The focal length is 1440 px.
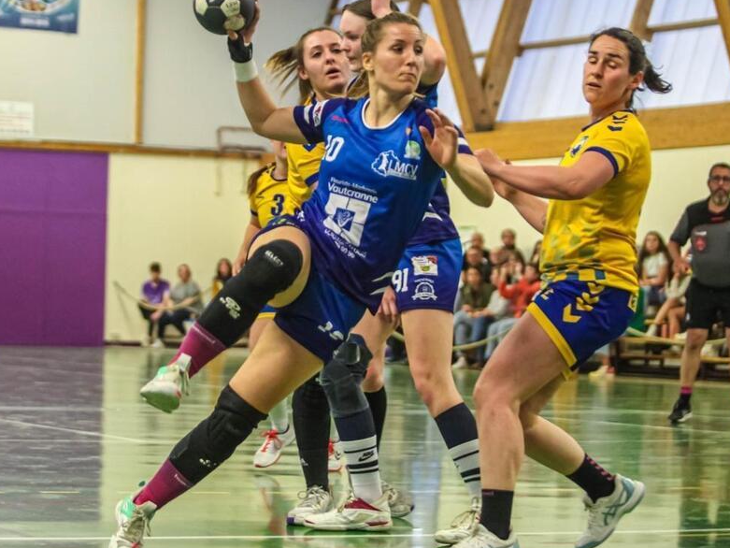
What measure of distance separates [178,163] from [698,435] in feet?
66.6

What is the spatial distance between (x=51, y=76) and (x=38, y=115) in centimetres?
80

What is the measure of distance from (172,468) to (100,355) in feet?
59.5

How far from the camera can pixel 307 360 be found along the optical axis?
4.53 meters

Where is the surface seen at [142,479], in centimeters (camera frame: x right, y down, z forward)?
(-100, 92, 653)

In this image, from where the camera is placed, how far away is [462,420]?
5.32 metres

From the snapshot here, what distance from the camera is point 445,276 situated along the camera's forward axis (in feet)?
17.9

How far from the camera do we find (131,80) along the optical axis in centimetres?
2848

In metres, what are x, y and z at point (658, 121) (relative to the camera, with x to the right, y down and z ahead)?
(4.40, -2.29, 21.44)

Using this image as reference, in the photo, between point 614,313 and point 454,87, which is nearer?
point 614,313

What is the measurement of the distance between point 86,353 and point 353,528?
1867 centimetres

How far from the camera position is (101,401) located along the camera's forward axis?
457 inches

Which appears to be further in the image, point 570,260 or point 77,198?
point 77,198

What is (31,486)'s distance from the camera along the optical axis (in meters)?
6.09

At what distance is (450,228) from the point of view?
562 centimetres

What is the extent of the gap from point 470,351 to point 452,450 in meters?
15.4

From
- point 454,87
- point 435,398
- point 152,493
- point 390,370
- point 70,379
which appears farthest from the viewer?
point 454,87

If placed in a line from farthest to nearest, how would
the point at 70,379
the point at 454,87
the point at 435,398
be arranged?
the point at 454,87 > the point at 70,379 > the point at 435,398

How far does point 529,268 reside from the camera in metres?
19.4

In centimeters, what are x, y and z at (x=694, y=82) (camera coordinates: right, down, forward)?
(498, -290, 2165)

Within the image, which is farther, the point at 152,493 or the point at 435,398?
the point at 435,398

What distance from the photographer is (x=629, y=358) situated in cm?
1949

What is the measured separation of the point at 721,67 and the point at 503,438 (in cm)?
1759
